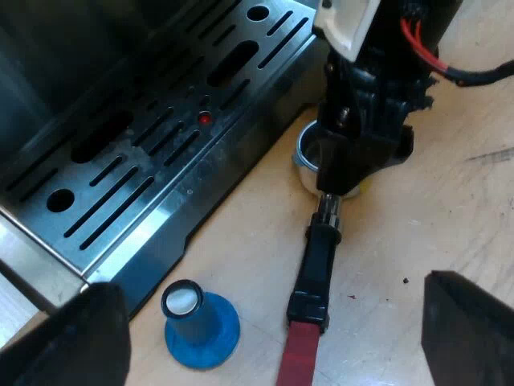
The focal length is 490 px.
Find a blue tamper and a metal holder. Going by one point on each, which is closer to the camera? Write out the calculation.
Blue tamper: pixel (201, 322), depth: about 28.6 cm
Metal holder: pixel (317, 265), depth: about 33.0 cm
Compare the depths: 28.6 < 33.0
Closer: blue tamper
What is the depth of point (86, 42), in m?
0.362
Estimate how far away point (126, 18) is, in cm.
38.2
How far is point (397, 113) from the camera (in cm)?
25.5
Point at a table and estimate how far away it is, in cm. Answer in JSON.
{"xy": [418, 233], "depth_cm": 36.3}
